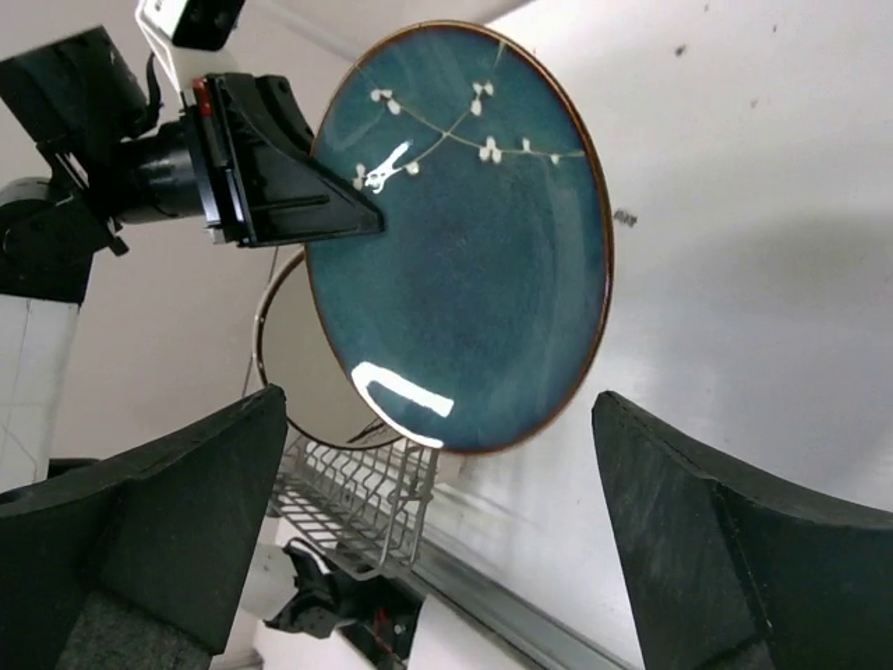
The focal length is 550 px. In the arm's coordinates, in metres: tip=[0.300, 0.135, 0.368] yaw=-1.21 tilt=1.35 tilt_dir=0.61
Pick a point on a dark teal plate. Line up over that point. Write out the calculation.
Dark teal plate: pixel (463, 314)
Going straight down, the gripper lands at: (833, 484)
Offset right in the image ≈ -0.072 m
Offset up in the image ≈ 0.069 m
Image right, in the arm's axes = (cos(yaw), sin(yaw)) = (cos(-1.21), sin(-1.21)) = (0.353, -0.936)
Image up, in the arm's axes = (-sin(yaw), cos(yaw)) = (0.936, 0.353)
Move = offset right × image right + offset up × image up = -0.072 × (0.353, -0.936) + 0.069 × (0.936, 0.353) = (0.039, 0.092) m
Goal = tip + move = (0.300, 0.135) + (0.039, 0.092) = (0.339, 0.227) m
Distance to move = √(0.039² + 0.092²) = 0.100 m
Lined up before moving (within 0.02 m)? 0.100 ≥ 0.02, so no
